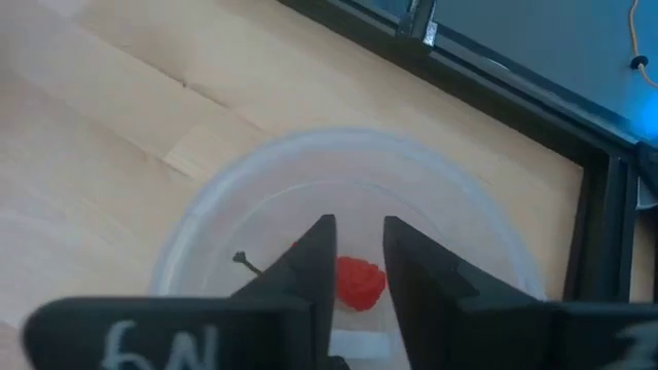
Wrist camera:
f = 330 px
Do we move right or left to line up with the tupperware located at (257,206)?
Left
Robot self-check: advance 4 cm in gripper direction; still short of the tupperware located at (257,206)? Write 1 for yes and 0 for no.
1
